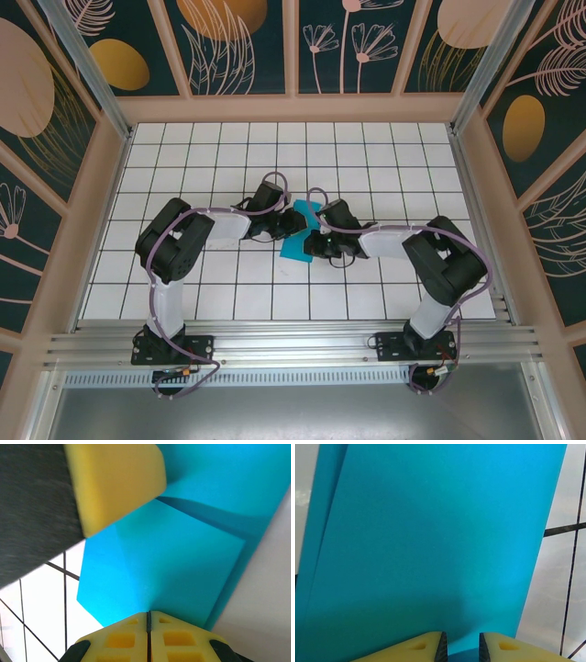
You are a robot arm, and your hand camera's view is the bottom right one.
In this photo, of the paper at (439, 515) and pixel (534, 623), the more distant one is pixel (534, 623).
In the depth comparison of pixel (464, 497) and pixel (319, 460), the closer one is pixel (319, 460).
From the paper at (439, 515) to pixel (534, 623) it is 9.5 centimetres.
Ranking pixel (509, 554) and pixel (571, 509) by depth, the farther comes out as pixel (571, 509).
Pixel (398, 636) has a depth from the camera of 8.5 centimetres.
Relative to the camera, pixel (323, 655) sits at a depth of 7.1 centimetres.
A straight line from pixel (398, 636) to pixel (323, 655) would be 2.2 centimetres long.
